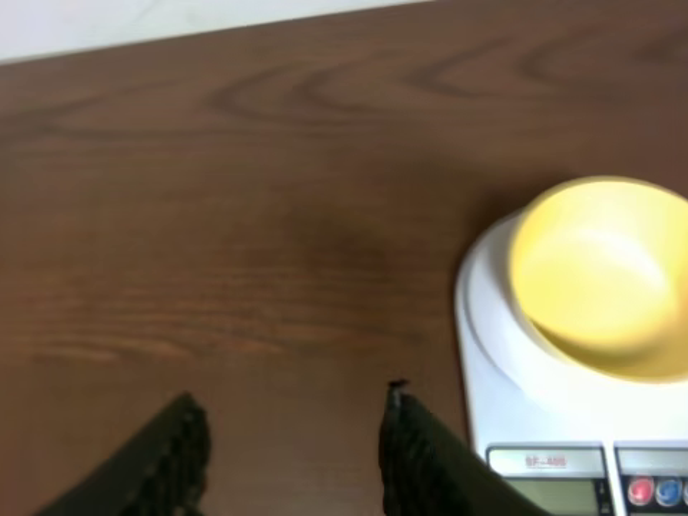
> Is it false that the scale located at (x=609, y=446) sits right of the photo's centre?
no
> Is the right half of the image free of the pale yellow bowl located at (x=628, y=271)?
no
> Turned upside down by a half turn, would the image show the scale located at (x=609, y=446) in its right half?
no
